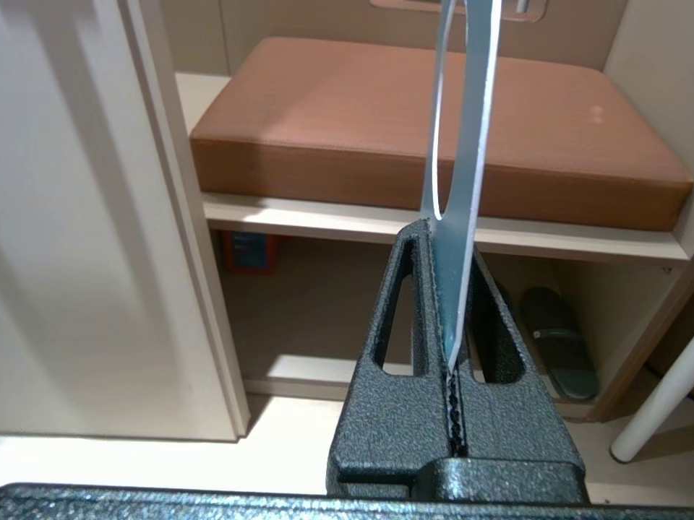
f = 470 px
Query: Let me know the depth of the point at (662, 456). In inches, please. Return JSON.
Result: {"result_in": 32.1}
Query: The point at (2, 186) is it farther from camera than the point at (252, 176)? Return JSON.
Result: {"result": false}
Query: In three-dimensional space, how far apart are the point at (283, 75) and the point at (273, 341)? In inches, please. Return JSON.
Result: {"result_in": 19.0}
